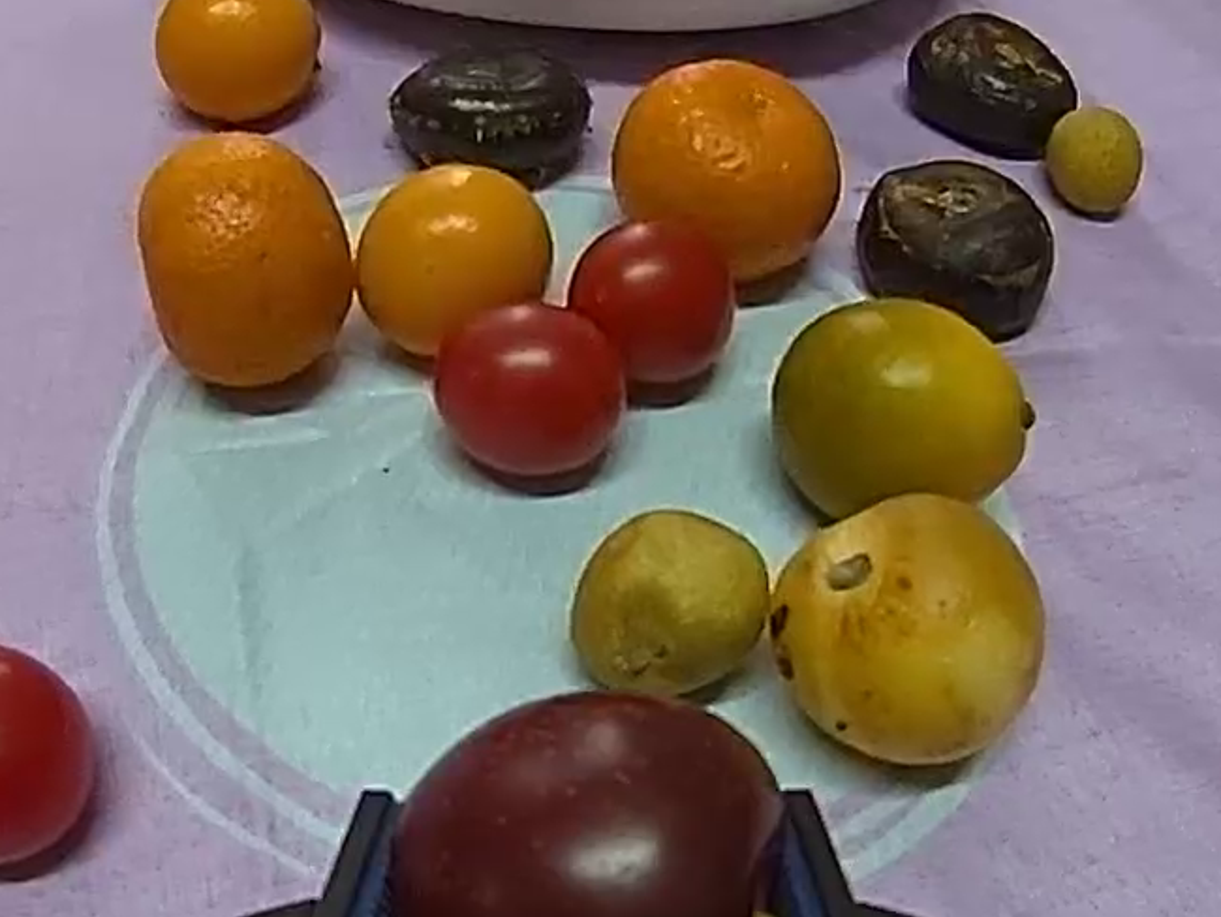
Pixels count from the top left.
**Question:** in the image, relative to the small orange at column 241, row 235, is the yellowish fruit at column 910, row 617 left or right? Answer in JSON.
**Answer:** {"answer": "right"}

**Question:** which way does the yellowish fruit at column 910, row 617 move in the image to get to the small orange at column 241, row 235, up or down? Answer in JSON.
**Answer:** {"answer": "up"}

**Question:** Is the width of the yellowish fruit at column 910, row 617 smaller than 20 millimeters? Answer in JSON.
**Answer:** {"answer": false}

